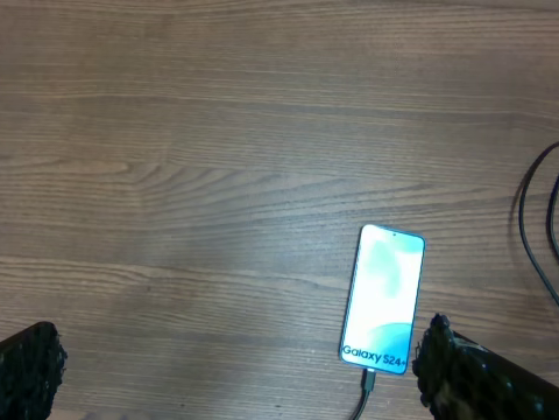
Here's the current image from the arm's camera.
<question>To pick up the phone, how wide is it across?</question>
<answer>Around 7.4 centimetres across.</answer>
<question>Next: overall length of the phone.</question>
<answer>15.6 centimetres end to end.</answer>
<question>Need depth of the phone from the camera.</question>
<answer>Around 42.9 centimetres.</answer>
